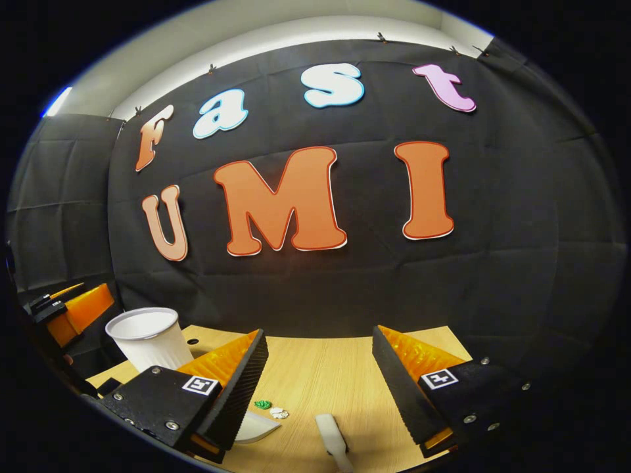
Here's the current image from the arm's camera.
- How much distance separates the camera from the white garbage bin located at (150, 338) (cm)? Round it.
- around 29 centimetres
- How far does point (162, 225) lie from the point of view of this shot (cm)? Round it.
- around 64 centimetres
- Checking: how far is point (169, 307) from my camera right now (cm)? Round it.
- around 71 centimetres
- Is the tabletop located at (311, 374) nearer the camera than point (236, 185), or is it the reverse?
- the tabletop located at (311, 374)
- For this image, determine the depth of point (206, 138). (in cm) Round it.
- around 55 centimetres
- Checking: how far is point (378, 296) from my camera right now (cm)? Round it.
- around 56 centimetres
